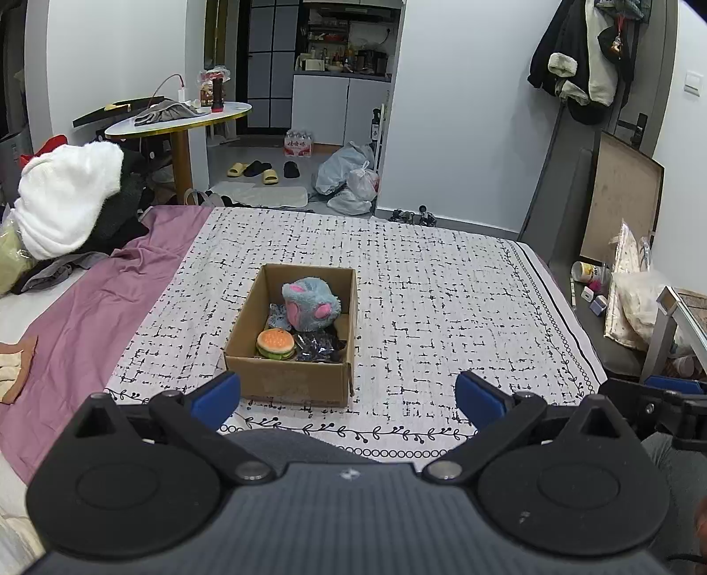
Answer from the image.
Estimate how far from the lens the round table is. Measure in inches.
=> 30.7
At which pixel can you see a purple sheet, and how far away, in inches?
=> (89, 309), 20.2 inches
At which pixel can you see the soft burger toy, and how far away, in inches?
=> (275, 343), 18.5 inches
